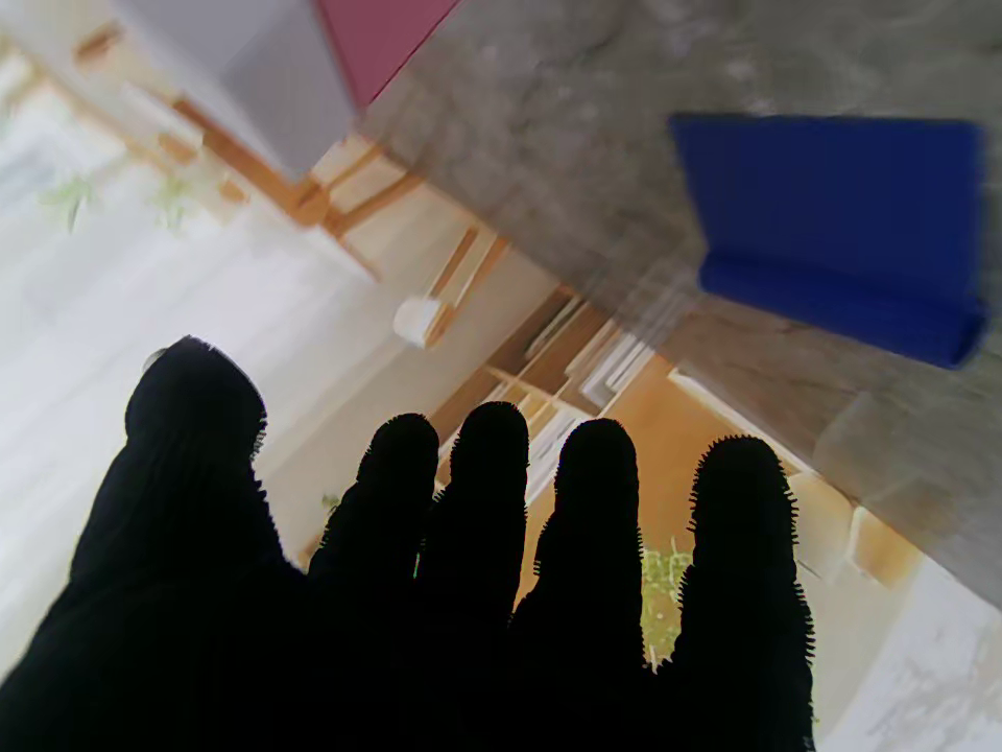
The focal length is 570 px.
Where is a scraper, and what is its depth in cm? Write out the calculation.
Pixel: (832, 226)
Endpoints: (705, 236), (980, 245)
Size in the image = sqrt((980 - 705)**2 + (245 - 236)**2) = 275 px
Actual size ~ 10.8 cm
Distance from the camera = focal length * actual size / size in the image = 570 * 10.8 / 275 = 22.4 cm
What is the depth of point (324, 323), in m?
0.532
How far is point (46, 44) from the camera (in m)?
0.676
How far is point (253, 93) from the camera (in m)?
0.142
